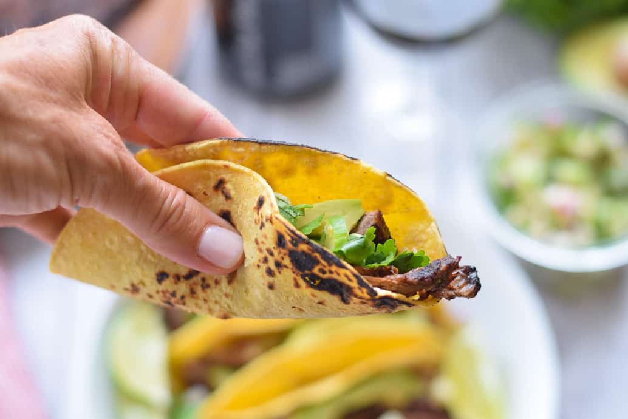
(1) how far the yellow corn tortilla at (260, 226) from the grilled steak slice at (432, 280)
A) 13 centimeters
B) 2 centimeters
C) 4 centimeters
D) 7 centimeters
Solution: D) 7 centimeters
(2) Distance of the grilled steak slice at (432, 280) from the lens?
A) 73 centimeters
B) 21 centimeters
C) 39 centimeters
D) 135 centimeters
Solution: C) 39 centimeters
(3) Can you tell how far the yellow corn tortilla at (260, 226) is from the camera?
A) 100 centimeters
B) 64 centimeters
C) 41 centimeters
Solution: C) 41 centimeters
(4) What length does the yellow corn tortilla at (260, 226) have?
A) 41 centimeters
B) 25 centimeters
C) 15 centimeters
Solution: C) 15 centimeters
